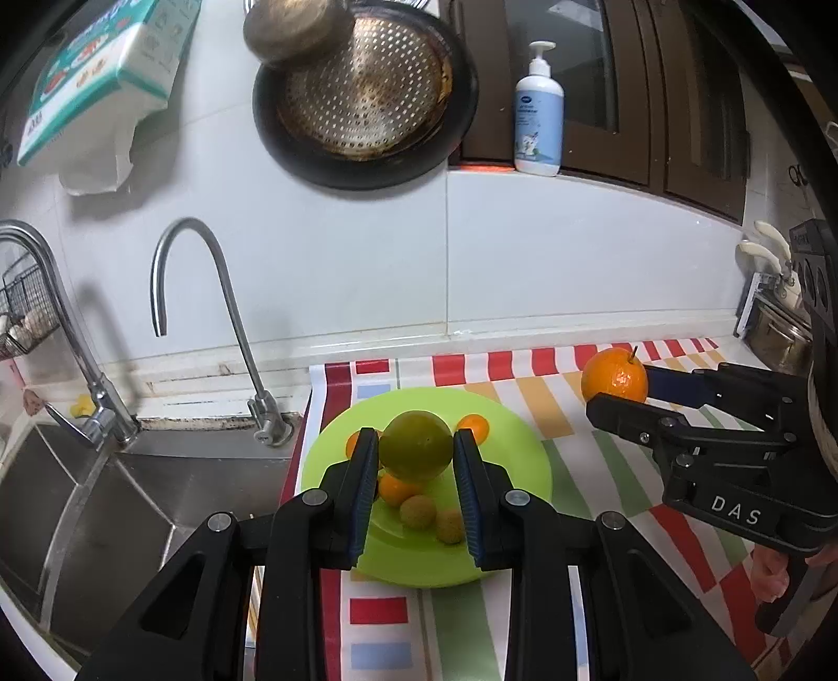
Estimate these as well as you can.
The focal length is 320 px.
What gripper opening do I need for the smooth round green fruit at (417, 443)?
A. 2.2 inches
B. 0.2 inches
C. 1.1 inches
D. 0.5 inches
C
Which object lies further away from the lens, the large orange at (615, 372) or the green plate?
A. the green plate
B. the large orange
A
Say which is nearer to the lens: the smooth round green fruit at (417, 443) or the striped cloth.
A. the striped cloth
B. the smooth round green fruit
B
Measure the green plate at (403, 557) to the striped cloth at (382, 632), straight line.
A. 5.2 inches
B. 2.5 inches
B
